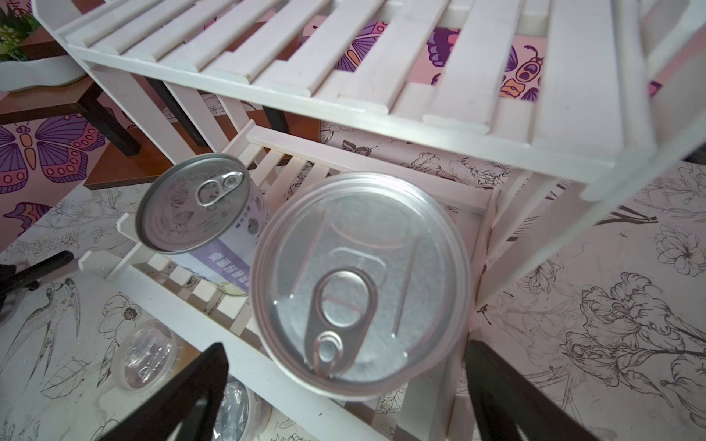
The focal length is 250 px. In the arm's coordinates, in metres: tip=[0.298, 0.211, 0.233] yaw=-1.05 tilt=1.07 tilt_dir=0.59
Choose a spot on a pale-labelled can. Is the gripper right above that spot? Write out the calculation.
Pale-labelled can: at (202, 212)
Going straight down, the gripper lands at: (371, 386)
Offset right in the picture ≈ -0.096 m
Offset up in the picture ≈ 0.078 m
Picture right, in the arm's axes = (cos(yaw), sin(yaw)) = (cos(-1.05), sin(-1.05)) = (0.498, -0.867)
Picture up, in the arm's axes = (-sin(yaw), cos(yaw)) = (0.867, 0.498)
Move = offset right × picture right + offset up × picture up = -0.096 × (0.498, -0.867) + 0.078 × (0.867, 0.498) = (0.020, 0.122) m
New position = tip + move = (0.298, 0.211) + (0.020, 0.122) = (0.318, 0.333) m
Length of the move = √(0.020² + 0.122²) = 0.124 m
Lined up (within 0.02 m)? 0.124 ≥ 0.02, so no
